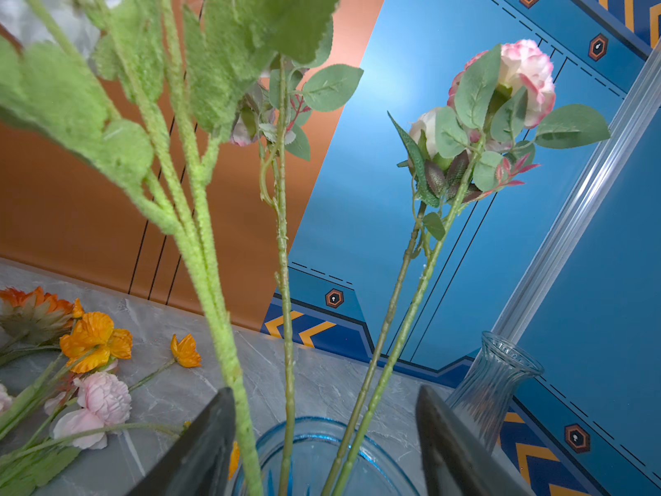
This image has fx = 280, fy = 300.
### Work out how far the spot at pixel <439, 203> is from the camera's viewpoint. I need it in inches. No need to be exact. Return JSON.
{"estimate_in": 9}

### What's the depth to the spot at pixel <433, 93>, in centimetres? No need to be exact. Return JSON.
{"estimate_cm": 55}

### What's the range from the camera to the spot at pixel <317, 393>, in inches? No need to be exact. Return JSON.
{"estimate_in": 20}

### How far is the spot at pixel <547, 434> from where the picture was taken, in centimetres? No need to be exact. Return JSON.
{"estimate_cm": 60}

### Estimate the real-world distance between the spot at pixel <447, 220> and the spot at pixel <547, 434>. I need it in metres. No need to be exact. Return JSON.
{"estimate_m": 0.67}

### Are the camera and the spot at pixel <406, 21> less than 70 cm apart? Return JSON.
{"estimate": true}

